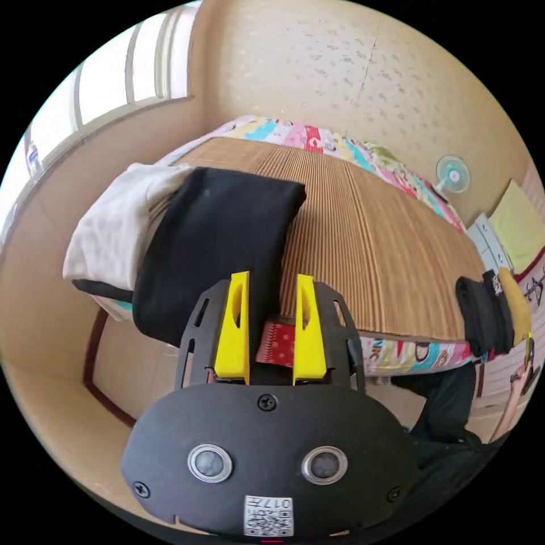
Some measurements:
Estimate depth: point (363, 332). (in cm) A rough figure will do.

35cm.

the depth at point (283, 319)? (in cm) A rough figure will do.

35cm.

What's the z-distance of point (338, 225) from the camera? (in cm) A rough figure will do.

52cm.

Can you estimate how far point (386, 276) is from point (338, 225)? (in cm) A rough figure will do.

24cm.

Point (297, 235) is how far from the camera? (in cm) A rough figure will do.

47cm.

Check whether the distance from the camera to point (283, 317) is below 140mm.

No.

